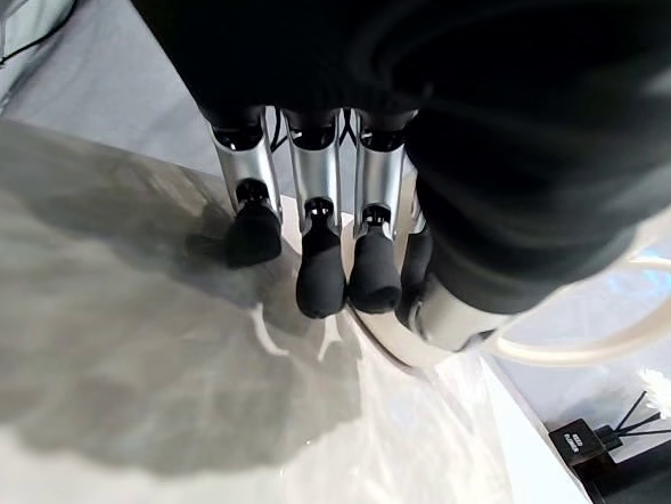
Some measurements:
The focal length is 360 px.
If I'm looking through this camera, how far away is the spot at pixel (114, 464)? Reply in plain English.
The spot at pixel (114, 464) sits 0.06 m from the camera.
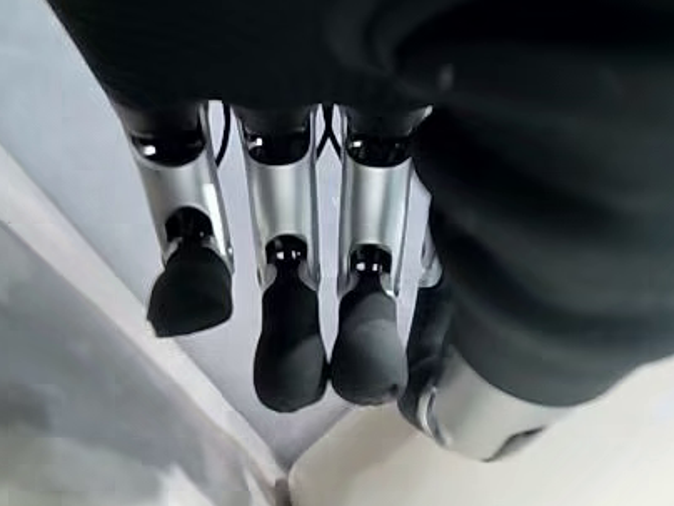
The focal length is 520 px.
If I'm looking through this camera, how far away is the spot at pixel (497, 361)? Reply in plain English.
The spot at pixel (497, 361) sits 0.09 m from the camera.
